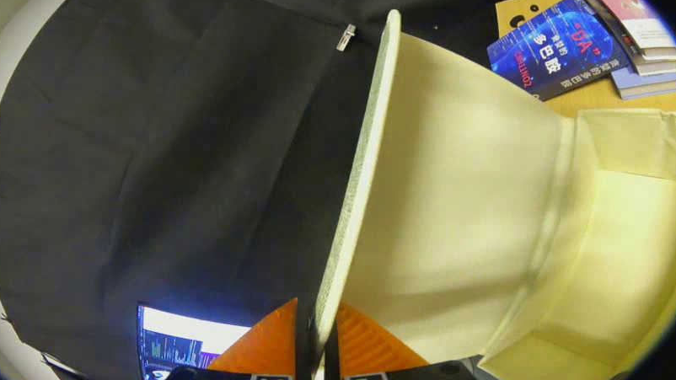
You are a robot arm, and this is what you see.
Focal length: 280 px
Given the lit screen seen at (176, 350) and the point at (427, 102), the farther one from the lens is the lit screen seen at (176, 350).
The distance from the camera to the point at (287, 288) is 736 millimeters.
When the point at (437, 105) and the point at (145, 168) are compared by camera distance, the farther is the point at (145, 168).
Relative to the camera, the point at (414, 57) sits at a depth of 158 millimeters.
